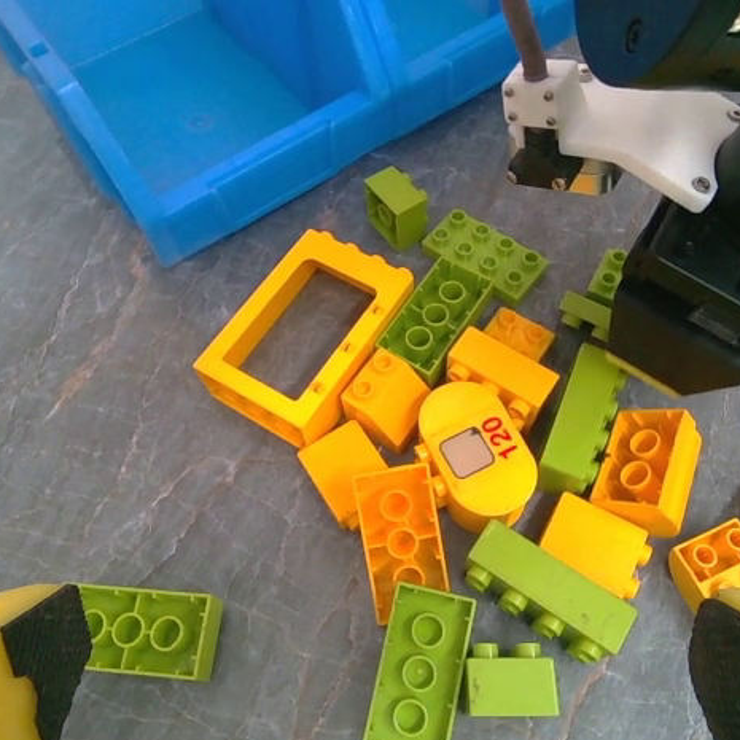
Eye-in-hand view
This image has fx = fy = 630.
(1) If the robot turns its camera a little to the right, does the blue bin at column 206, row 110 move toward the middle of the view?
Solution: no
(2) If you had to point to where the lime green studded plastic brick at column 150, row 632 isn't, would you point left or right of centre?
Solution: right
